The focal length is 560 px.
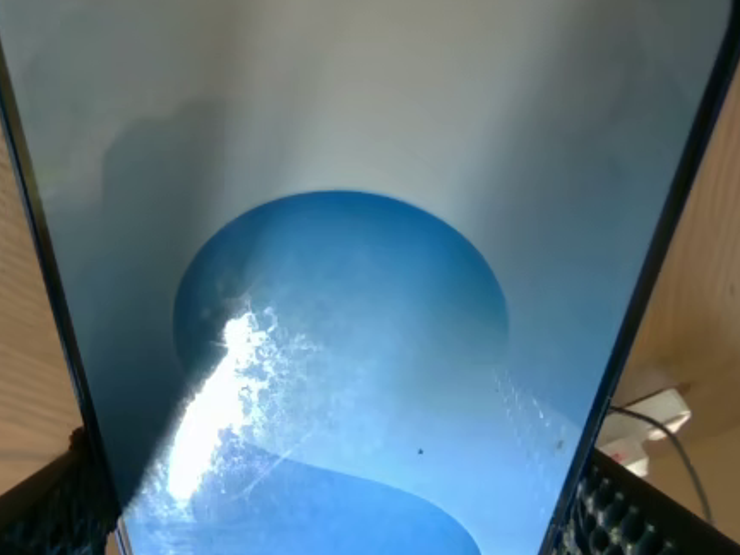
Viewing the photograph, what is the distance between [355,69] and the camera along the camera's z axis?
2.26 inches

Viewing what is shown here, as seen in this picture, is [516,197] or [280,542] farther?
[280,542]

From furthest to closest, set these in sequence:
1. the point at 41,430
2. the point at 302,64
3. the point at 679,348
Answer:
the point at 679,348
the point at 41,430
the point at 302,64

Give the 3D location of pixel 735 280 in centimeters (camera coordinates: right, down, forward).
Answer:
(23.5, 0.2, 36.9)

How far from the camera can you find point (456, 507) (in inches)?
3.46

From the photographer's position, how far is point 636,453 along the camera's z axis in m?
0.53

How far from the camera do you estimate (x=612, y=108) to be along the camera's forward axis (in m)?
0.06

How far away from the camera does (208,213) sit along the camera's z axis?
0.211 feet

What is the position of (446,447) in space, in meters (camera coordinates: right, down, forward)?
(0.011, 0.025, 0.082)

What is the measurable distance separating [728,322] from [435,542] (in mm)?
433

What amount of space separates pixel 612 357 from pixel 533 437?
16mm

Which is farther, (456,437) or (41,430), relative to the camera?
(41,430)

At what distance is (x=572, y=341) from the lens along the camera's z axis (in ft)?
0.24

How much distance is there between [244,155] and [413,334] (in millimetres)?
31

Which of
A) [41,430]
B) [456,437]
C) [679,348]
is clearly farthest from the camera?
[679,348]

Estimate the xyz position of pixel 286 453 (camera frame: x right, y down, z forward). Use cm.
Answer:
(-1.2, 2.6, 8.2)

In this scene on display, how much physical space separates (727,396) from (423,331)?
0.76 metres

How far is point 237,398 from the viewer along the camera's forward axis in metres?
0.08

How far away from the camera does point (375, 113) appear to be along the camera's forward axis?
0.06 metres

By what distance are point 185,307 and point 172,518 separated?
0.137 ft

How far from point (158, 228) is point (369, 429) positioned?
0.131 feet

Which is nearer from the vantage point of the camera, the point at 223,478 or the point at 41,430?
the point at 223,478

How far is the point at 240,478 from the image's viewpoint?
84 mm
